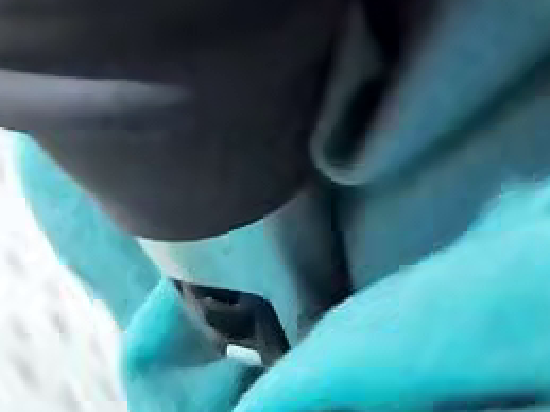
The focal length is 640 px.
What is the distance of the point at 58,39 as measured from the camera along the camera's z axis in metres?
0.069

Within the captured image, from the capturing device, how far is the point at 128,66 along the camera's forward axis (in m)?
0.070

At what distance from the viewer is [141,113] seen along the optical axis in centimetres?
7.2

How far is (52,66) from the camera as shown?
7.2 centimetres
